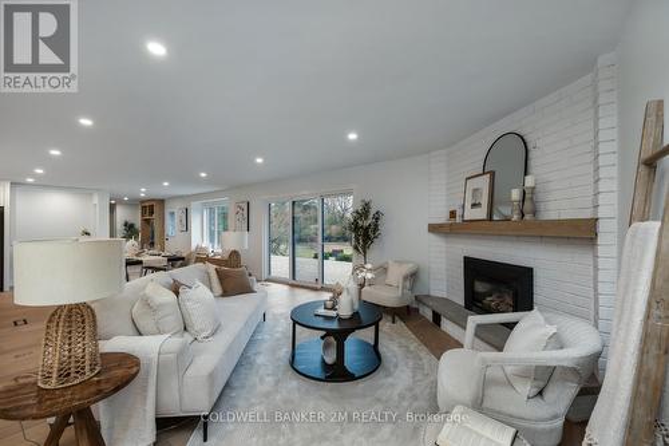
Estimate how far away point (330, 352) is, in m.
2.547
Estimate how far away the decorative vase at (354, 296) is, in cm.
275.4
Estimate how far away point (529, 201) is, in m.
2.465
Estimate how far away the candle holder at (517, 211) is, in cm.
255.5
